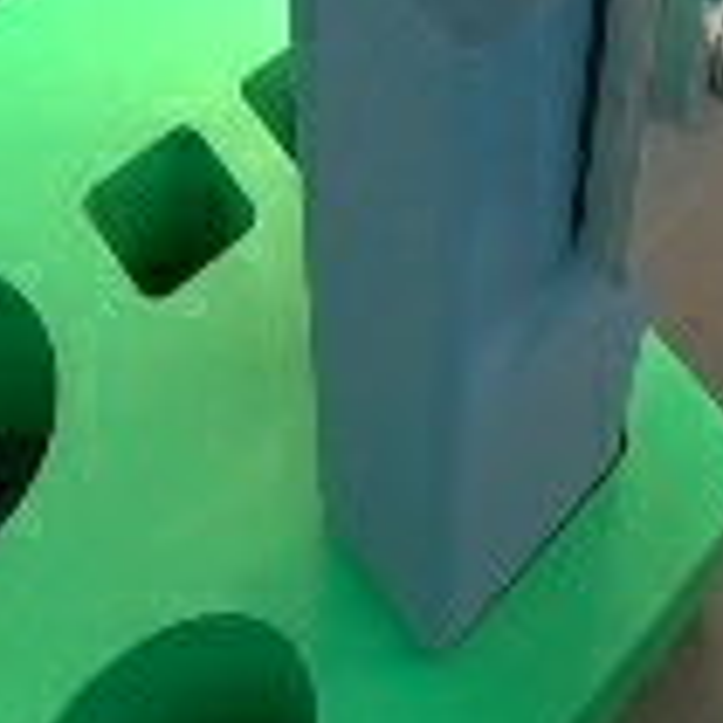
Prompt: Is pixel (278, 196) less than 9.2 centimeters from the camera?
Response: no

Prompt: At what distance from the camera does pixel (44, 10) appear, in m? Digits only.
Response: 0.249

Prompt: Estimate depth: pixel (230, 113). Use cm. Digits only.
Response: 23.7

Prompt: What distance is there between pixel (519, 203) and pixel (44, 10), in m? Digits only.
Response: 0.159

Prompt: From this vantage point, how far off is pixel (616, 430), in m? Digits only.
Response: 0.189

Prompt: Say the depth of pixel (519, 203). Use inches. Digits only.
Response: 5.0

